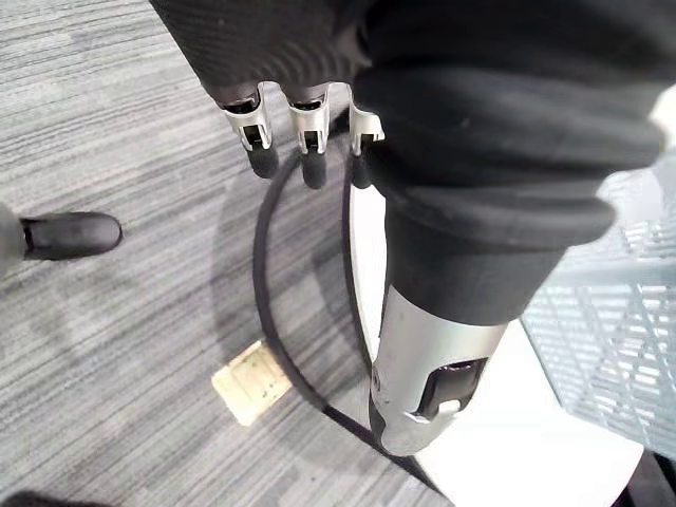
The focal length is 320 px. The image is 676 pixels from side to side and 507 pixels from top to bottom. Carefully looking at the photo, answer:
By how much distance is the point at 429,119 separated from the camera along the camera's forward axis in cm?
5.2

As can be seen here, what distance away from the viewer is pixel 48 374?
453mm

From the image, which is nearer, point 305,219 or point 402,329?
point 402,329

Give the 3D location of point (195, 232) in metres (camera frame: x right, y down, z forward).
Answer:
(-0.268, -0.054, 0.566)

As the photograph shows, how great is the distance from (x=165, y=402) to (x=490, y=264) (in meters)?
0.603

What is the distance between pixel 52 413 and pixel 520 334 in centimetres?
65.5

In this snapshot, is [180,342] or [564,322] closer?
[564,322]

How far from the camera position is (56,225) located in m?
0.465

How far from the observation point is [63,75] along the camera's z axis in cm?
49.4

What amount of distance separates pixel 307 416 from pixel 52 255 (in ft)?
1.615

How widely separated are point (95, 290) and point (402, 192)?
58.8cm

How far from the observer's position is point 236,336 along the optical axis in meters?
0.578

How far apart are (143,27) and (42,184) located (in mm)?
316

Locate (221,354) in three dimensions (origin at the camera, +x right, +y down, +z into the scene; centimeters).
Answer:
(-22.3, 16.0, 56.4)

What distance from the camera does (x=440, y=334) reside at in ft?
0.231

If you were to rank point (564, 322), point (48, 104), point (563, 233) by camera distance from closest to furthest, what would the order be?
point (563, 233) → point (564, 322) → point (48, 104)

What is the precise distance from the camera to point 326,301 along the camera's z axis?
66.7cm

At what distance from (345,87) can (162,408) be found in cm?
72.3

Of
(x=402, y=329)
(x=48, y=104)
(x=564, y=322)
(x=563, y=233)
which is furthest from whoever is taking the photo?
(x=48, y=104)

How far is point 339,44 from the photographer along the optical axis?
0.064 m

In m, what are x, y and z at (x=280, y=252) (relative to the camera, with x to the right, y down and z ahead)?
(-0.134, -0.020, 0.633)

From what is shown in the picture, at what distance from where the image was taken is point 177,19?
0.073 m

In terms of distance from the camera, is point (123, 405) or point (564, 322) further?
point (123, 405)
